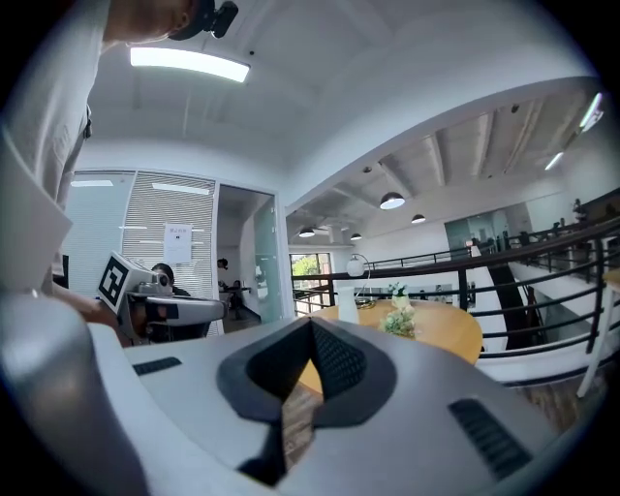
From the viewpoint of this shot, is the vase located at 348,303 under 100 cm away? yes
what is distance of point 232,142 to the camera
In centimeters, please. about 188.4 cm
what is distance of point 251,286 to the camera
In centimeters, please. about 331.0 cm
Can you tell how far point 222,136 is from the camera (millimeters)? about 1787 mm
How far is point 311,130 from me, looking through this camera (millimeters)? about 1977 mm
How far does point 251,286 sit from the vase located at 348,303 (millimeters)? about 3250 mm
